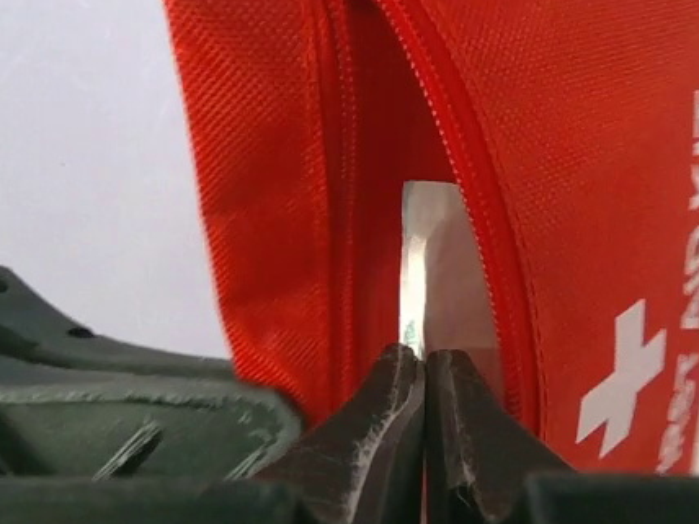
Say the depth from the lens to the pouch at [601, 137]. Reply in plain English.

From where the picture was taken, the pouch at [601, 137] is about 0.127 meters away.

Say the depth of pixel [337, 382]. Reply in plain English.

From where the picture was taken, pixel [337, 382] is about 0.152 meters away.

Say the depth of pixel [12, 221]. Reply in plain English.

From where the picture was taken, pixel [12, 221] is about 0.560 meters away.

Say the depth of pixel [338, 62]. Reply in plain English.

From where the picture was taken, pixel [338, 62] is about 0.121 meters away.

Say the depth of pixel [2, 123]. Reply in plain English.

From where the picture was taken, pixel [2, 123] is about 0.551 meters away.

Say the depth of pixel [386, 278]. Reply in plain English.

From where the picture was taken, pixel [386, 278] is about 0.142 meters away.

